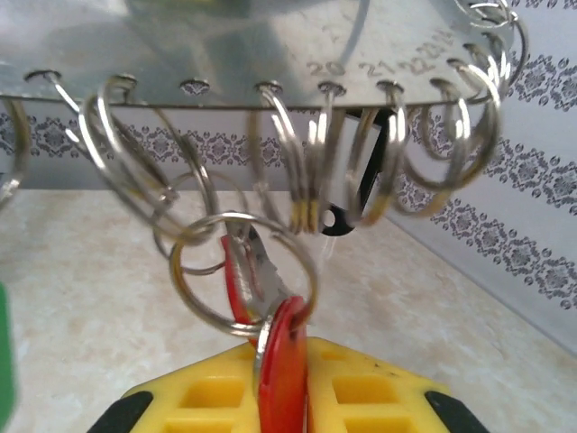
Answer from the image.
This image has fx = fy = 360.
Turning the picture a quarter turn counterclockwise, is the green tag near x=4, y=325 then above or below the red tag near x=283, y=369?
below
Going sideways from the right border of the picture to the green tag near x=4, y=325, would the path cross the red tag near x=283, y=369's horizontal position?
yes
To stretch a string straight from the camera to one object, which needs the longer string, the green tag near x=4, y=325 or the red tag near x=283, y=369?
the green tag
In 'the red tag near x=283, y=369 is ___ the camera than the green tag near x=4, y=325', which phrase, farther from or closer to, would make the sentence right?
closer to
